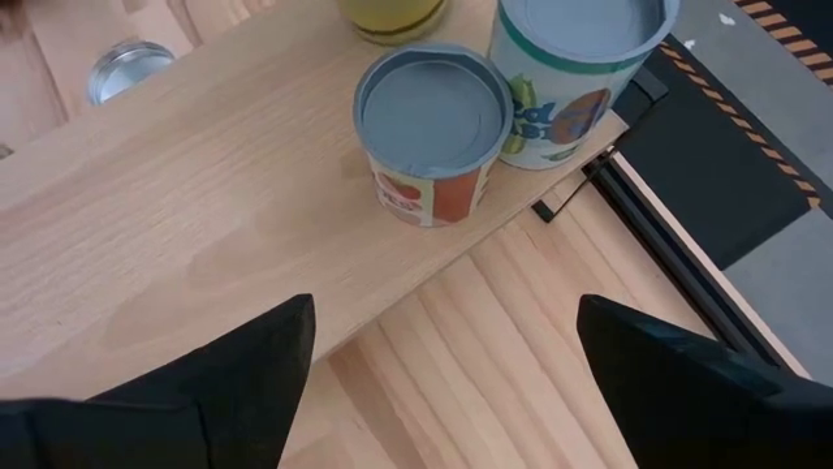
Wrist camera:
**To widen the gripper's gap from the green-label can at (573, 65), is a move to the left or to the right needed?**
left

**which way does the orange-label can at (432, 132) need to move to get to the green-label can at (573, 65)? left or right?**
right

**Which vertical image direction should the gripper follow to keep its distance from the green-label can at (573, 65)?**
down

